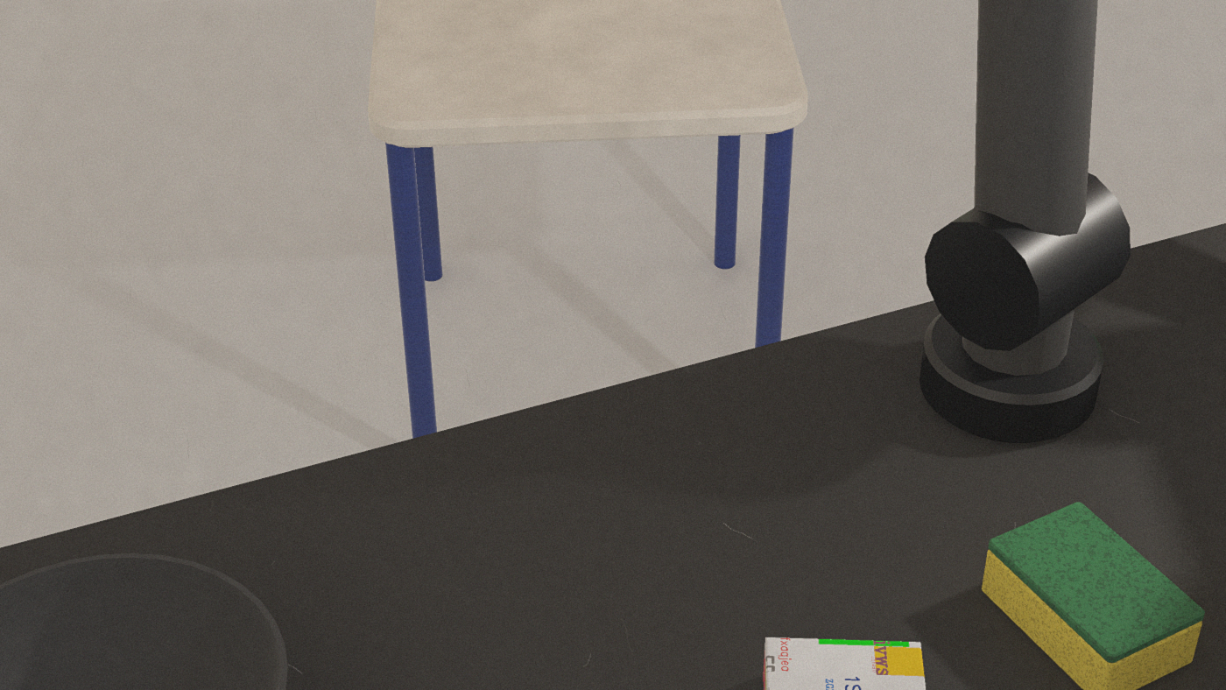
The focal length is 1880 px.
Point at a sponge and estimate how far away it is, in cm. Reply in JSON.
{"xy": [1091, 601], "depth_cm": 91.0}
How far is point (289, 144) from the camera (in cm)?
268.7
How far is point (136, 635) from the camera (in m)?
0.913
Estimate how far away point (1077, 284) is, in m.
1.011
